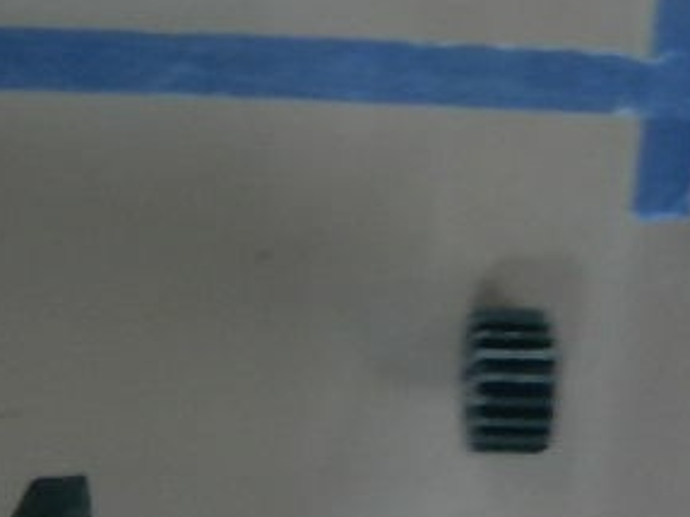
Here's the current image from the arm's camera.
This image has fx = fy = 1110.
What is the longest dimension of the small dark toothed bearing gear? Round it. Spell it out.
Two centimetres.

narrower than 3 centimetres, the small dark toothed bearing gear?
Yes.

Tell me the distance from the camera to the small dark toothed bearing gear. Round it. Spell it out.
Seventeen centimetres.

